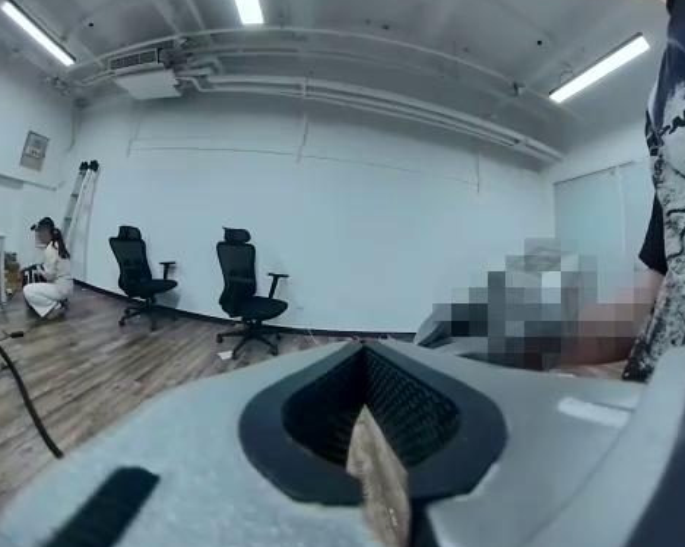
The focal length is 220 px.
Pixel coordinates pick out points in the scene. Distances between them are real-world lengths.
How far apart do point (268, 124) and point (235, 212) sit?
1.159 metres

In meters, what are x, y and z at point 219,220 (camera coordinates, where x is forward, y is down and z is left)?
(2.386, -0.577, 1.449)

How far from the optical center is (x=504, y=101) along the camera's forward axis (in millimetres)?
2045

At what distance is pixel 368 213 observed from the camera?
8.141ft

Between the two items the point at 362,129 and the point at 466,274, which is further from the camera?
the point at 466,274

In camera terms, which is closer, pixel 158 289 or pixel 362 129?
pixel 158 289

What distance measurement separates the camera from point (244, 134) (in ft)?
7.481

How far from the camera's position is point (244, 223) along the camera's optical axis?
7.896 ft

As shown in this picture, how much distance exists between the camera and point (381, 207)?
248.4 centimetres

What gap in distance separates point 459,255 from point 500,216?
90.5cm

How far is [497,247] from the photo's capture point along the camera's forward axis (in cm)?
265.1

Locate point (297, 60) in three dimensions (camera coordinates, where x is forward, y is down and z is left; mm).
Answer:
(1910, -2531, 606)

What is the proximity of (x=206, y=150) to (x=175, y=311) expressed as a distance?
6.677 ft

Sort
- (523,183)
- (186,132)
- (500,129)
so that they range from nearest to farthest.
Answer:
(500,129)
(186,132)
(523,183)

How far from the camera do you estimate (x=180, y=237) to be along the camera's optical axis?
93.51 inches

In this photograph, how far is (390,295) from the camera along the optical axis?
2616mm

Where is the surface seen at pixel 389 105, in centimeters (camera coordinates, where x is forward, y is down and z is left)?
(191.6, -178.9, -48.8)

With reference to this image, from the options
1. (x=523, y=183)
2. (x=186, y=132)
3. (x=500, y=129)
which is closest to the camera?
(x=500, y=129)

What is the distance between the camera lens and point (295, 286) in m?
2.530

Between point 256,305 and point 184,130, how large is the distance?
97.73 inches

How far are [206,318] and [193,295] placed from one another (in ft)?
1.059

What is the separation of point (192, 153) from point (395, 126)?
2645 millimetres

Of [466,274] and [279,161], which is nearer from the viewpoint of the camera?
[279,161]
